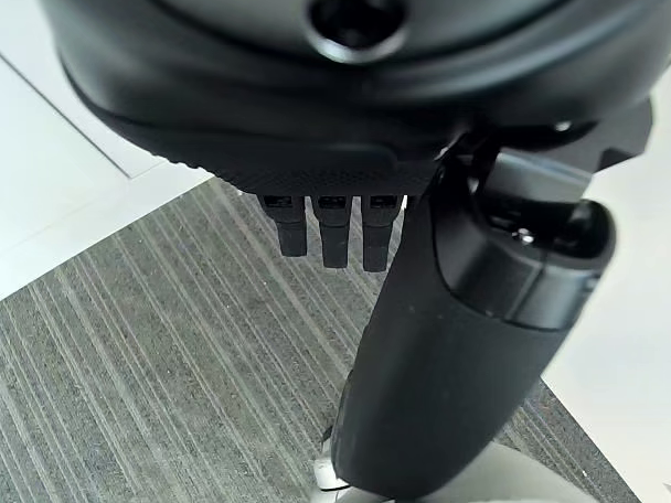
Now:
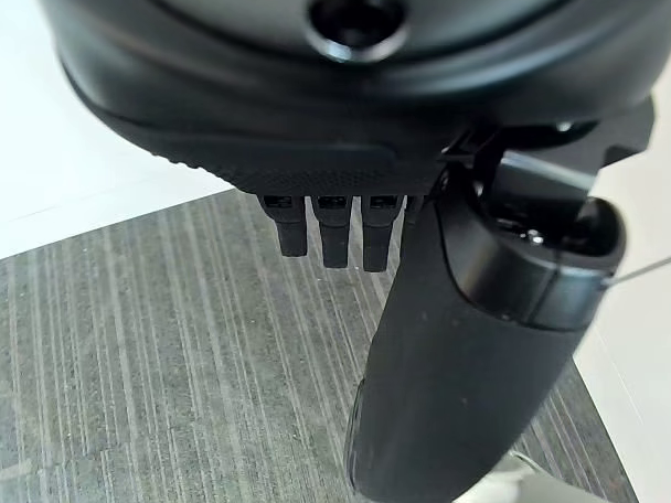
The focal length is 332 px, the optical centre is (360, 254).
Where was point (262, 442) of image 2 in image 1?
[213, 492]
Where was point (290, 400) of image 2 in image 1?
[231, 439]
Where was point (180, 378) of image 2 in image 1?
[103, 458]
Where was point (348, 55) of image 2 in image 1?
moved
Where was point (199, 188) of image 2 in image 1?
[68, 247]
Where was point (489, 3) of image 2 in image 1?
on the gripper
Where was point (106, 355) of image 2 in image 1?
[14, 459]
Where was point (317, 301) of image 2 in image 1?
[233, 329]
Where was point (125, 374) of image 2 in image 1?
[41, 472]
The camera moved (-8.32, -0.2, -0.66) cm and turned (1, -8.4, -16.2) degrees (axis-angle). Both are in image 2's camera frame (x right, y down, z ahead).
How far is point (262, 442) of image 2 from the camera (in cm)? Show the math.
In image 1: (213, 492)
Lens distortion: small
Without the rotation = (213, 492) rotated by (-1, 8.4, 16.2) degrees = (209, 444)
Disparity in x = 209 − 262 = -53 px
Pixels from centre = 209 − 360 = -151 px
Depth = (focal length × move right − pixels from centre × move ahead) ÷ disparity = (332 × (-8.32) − (-151) × (-0.66)) ÷ (-53) = (-2762.24 − 99.66) ÷ (-53) = -2861.9 ÷ (-53) = 54.0 cm
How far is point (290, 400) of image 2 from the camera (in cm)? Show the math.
In image 1: (231, 439)
Lens distortion: small
Without the rotation = (231, 439) rotated by (-1, 8.4, 16.2) degrees = (239, 401)
Disparity in x = 239 − 290 = -51 px
Pixels from centre = 239 − 360 = -121 px
Depth = (focal length × move right − pixels from centre × move ahead) ÷ disparity = (332 × (-8.32) − (-121) × (-0.66)) ÷ (-51) = (-2762.24 − 79.86) ÷ (-51) = -2842.1 ÷ (-51) = 55.7 cm
